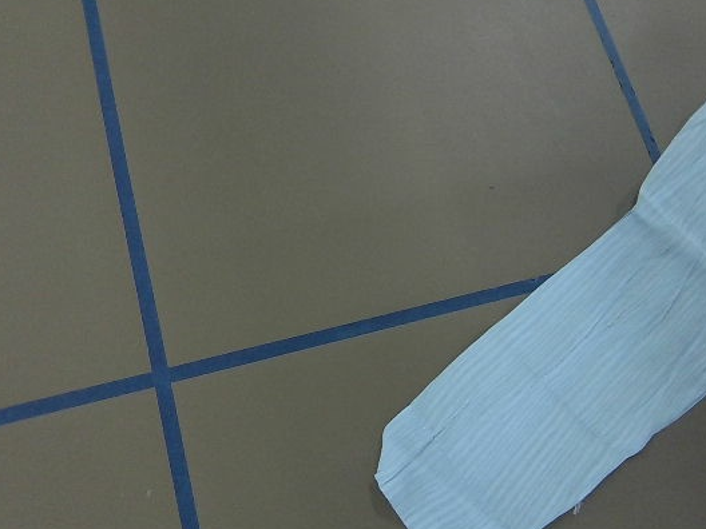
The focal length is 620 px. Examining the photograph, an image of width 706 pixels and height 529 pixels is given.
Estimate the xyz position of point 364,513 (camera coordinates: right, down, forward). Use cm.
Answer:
(0.7, 15.8, 39.0)

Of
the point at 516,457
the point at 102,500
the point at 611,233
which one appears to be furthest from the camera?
the point at 611,233

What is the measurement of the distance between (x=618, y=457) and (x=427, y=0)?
1.257ft

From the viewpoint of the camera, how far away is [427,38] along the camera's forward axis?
0.51m

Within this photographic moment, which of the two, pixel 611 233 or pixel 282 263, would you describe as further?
pixel 611 233

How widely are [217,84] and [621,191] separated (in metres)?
0.32

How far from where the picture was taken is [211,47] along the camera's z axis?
482 mm

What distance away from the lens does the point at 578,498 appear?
0.40 metres

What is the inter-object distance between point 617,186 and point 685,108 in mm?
102

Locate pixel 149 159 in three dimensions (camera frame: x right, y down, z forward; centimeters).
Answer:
(-14.4, -7.4, 44.8)

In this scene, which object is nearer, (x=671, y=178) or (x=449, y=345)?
(x=449, y=345)

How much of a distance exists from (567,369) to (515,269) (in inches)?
3.15

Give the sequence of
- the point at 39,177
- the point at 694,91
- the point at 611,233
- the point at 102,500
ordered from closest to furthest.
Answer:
the point at 102,500 < the point at 39,177 < the point at 611,233 < the point at 694,91

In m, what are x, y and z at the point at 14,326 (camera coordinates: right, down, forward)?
(-0.217, 0.040, 0.404)

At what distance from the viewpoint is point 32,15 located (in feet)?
1.55

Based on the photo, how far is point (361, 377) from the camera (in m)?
0.42

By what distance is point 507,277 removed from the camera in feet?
1.48

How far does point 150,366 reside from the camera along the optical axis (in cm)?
40.5

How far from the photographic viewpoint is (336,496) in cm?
39.2

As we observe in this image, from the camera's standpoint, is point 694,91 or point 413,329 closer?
point 413,329

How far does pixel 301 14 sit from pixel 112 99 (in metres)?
0.16

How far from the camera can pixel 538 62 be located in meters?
0.51

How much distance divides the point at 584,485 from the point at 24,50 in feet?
1.64
